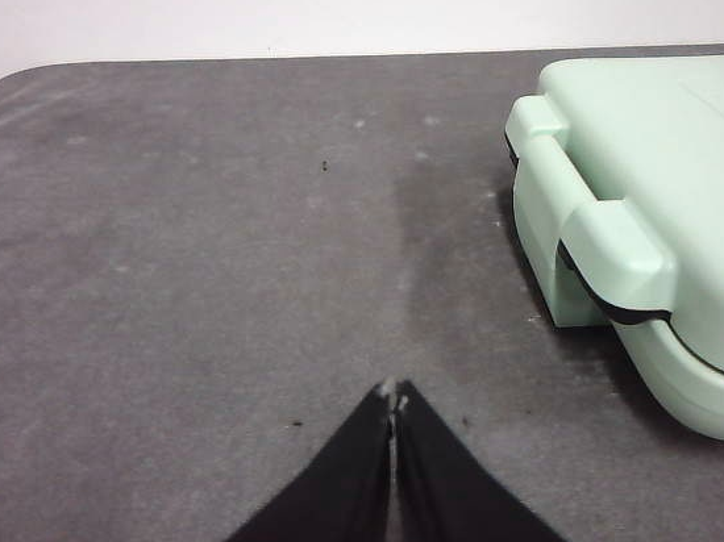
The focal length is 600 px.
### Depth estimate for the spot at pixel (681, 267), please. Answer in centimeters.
approx. 20.6 cm

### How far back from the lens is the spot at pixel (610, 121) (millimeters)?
approx. 291 mm

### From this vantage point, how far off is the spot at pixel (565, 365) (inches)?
approx. 11.0 in

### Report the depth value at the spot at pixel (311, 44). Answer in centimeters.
approx. 66.6 cm

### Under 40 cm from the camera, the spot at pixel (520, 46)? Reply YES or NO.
NO

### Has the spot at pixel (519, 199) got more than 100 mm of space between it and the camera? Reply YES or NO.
YES

